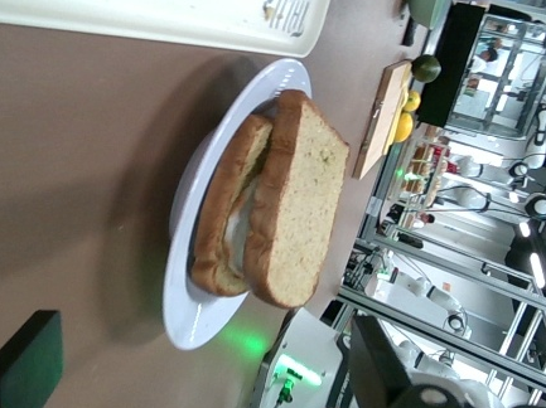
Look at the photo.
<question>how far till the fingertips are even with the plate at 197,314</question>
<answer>Roughly 180 mm</answer>
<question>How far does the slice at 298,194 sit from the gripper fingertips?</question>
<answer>Roughly 190 mm</answer>
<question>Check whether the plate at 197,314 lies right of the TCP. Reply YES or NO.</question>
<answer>NO</answer>
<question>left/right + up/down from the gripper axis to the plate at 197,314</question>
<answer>Left: 20 mm / down: 67 mm</answer>
